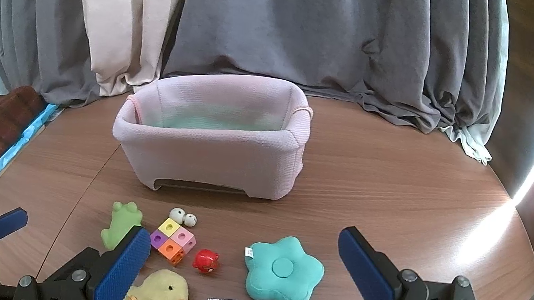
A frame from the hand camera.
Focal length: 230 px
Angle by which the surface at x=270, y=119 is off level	77 degrees
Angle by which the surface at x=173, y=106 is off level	79 degrees
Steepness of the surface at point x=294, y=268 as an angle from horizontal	1 degree
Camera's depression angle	37 degrees
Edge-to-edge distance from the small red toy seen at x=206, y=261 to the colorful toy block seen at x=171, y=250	2.2 cm
